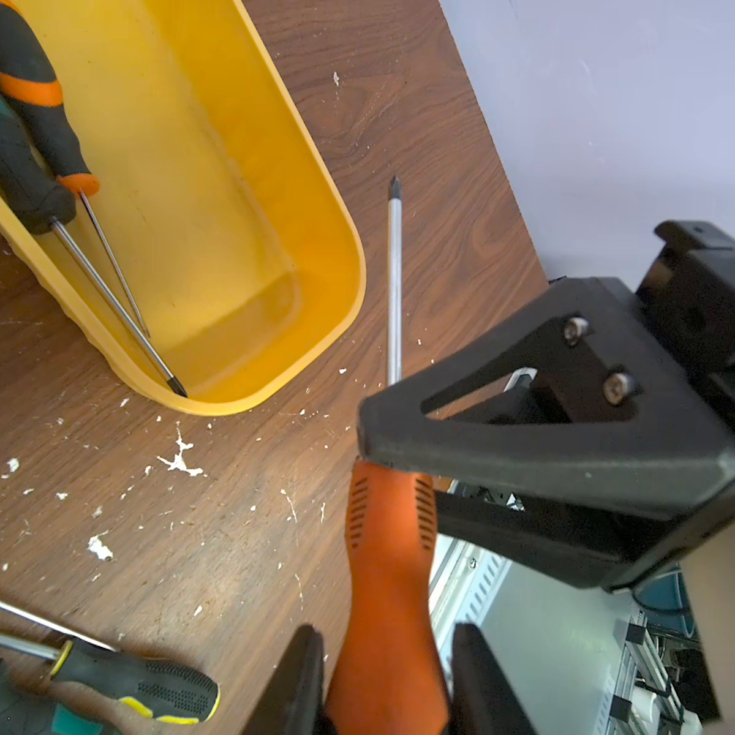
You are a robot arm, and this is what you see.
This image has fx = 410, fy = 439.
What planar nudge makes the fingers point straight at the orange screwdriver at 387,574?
right by 0.0 in and up by 0.8 in
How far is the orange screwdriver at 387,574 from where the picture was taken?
3.2 in
